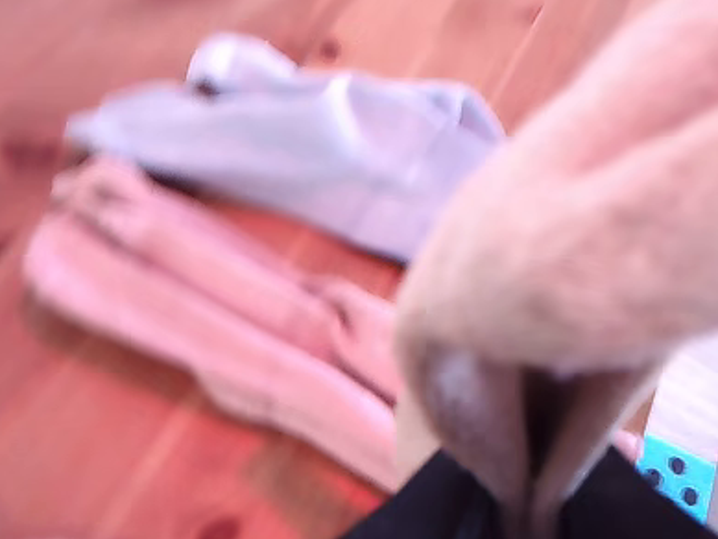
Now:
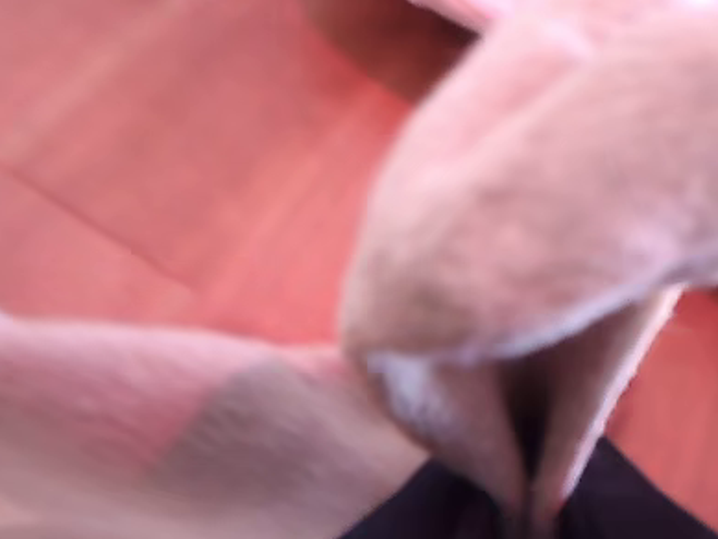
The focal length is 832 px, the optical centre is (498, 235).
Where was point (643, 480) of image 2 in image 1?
on the gripper
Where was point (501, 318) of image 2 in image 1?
moved
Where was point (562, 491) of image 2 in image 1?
moved
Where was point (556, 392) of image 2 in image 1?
on the gripper
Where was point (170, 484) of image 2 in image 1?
out of view
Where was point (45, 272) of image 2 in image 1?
out of view
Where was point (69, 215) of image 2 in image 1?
out of view
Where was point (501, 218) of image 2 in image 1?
moved
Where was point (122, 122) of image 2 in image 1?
out of view
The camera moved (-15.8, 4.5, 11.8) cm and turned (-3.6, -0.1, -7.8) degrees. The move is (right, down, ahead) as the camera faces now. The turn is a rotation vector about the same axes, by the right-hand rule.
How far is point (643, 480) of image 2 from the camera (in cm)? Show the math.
In image 1: it moves with the camera, so can't triangulate
Depth ≈ 9.9 cm
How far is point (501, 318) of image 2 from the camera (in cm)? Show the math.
In image 1: it moved, so can't triangulate
Depth ≈ 7.6 cm
